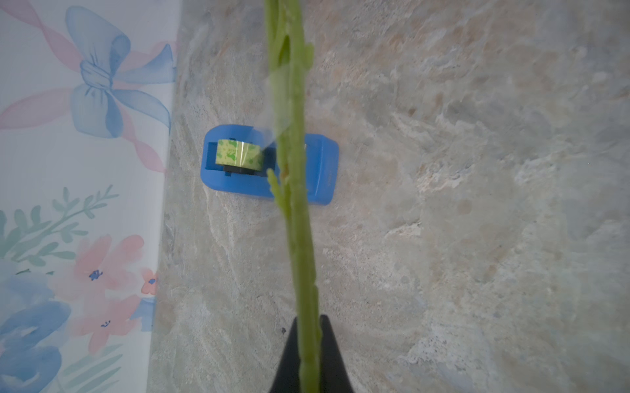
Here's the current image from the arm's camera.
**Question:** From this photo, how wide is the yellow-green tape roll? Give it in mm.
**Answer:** 18 millimeters

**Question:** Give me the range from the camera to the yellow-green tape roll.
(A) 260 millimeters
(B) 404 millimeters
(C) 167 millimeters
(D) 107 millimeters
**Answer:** (C) 167 millimeters

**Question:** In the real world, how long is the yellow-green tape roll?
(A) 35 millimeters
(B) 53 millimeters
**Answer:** (A) 35 millimeters

